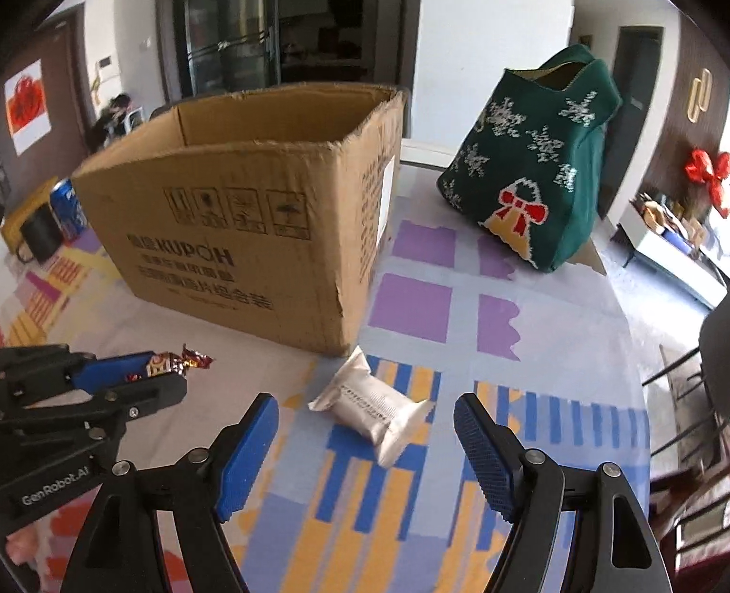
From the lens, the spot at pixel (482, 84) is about 35.9 in away.
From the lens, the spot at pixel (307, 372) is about 7.8 in away.
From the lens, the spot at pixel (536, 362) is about 8.0 in away.
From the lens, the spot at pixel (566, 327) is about 9.0 in away.
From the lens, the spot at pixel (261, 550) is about 4.5 in away.
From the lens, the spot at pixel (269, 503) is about 5.3 in away.
